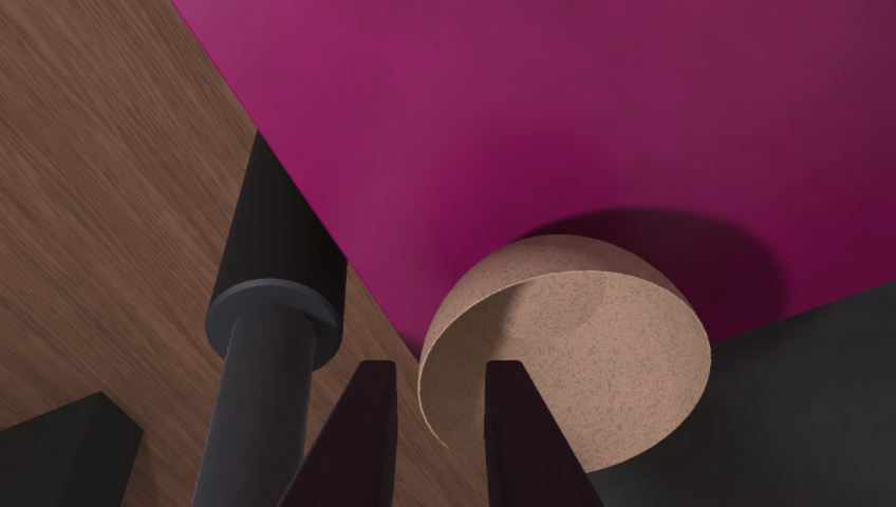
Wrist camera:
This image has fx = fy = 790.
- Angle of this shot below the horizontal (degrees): 53
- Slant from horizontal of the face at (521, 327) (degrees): 0
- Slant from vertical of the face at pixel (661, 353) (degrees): 25
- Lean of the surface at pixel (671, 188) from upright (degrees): 90
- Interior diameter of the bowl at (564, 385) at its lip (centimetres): 17
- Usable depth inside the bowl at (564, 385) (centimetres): 9
